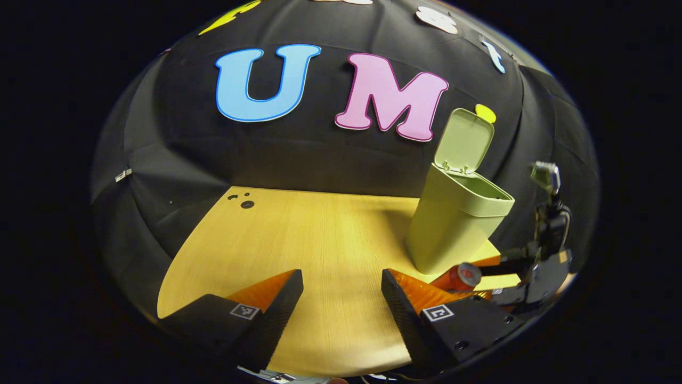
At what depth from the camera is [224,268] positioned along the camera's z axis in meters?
0.308

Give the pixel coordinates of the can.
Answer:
(458, 277)

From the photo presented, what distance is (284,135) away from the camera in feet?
1.575

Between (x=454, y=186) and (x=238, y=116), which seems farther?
(x=238, y=116)

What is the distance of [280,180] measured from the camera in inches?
24.10

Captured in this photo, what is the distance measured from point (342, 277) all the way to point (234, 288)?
0.254 m

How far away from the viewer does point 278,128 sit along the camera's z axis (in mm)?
457

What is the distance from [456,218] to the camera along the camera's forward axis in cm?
28.5

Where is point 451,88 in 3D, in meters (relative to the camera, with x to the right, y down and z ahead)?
(0.388, -0.433, 0.385)

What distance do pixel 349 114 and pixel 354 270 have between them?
486mm

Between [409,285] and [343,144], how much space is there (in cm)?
49.8

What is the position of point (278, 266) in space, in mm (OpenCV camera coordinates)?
(-150, 191, 357)

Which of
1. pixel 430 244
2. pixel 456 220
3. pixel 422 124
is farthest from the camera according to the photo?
pixel 422 124

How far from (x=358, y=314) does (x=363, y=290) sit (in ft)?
0.229

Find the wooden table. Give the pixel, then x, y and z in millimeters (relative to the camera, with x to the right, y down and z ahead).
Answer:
[319,240], at (-61, 140, 466)

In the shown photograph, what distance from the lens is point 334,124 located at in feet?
1.547

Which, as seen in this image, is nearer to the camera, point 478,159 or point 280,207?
point 478,159

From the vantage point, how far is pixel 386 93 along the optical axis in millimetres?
406

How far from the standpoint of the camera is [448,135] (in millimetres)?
342
